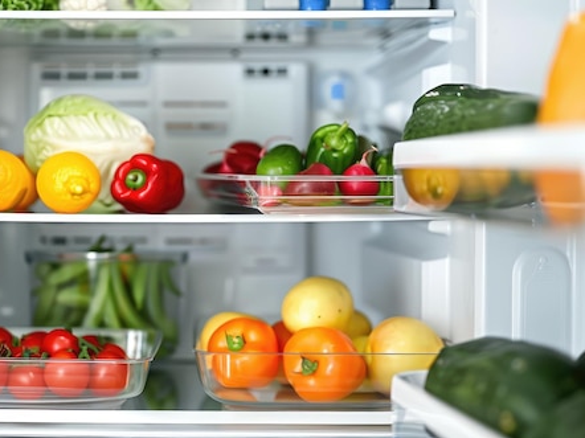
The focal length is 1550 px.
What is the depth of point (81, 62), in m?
1.870
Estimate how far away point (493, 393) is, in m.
1.091
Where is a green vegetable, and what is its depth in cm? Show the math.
Pixel: (503, 383)
Opposite edges: (426, 379), (579, 385)
Size in the image = sqrt((579 - 426)^2 + (385 - 379)^2) = 153 px
Actual size ≈ 10.8 cm
Depth = focal length * actual size / size in the image = 1550 * 10.8 / 153 = 109.4 cm
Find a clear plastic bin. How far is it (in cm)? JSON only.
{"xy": [32, 393], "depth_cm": 149.9}
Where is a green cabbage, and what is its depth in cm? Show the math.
Pixel: (86, 138)
Opposite edges: (27, 123), (151, 152)
Size in the image = sqrt((151 - 27)^2 + (152 - 123)^2) = 127 px
Actual size ≈ 13.6 cm
Depth = focal length * actual size / size in the image = 1550 * 13.6 / 127 = 166.0 cm
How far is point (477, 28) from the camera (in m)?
1.458
